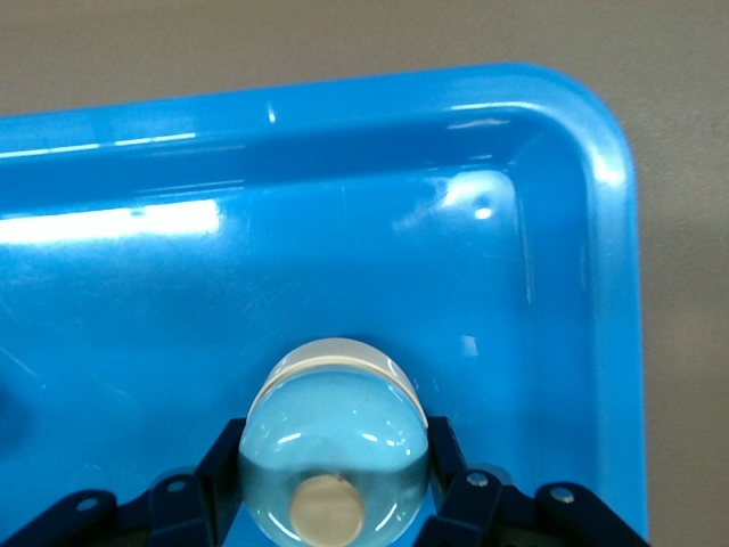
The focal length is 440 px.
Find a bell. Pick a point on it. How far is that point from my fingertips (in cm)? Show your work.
Where the fingertips would meet: at (338, 435), depth ≈ 16.4 cm
Bell: at (333, 450), depth ≈ 11.7 cm
Ahead = object depth − fingertip depth = 11.7 − 16.4 = -4.7 cm
Right of the fingertips ≈ 0.2 cm
Down from the fingertips ≈ -1.3 cm
Straight-line distance = √(ahead² + right² + down²) = √((-4.7)² + 0.2² + (-1.3)²) = 4.9 cm
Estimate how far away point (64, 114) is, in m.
0.124
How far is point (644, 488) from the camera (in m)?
0.132
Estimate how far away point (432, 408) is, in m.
0.162
